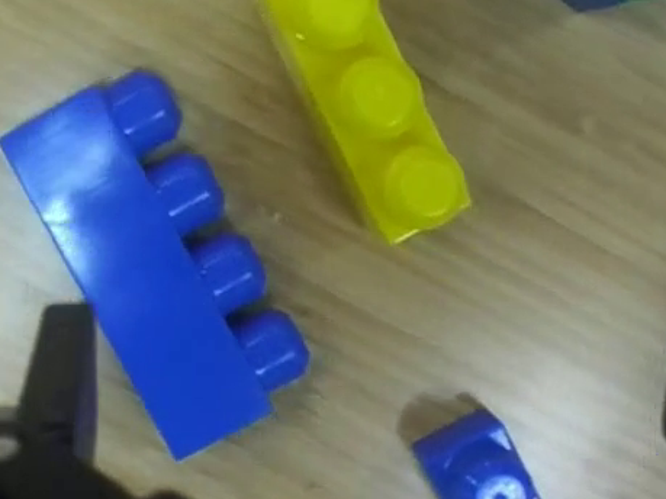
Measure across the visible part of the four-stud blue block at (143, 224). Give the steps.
Real size ≈ 12.6 cm
Opposite edges: (73, 96), (253, 422)
Size in the image = √((253 − 73)² + (422 − 96)²) = 372 px
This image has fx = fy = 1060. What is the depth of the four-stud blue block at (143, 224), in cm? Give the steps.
Depth = focal length × real size / size in the image = 1060 × 12.6 / 372 = 35.9 cm
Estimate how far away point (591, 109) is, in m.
0.387
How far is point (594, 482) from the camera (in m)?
0.401
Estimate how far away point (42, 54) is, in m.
0.379
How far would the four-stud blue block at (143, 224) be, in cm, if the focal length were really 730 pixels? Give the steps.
Depth = focal length × real size / size in the image = 730 × 12.6 / 372 = 24.7 cm
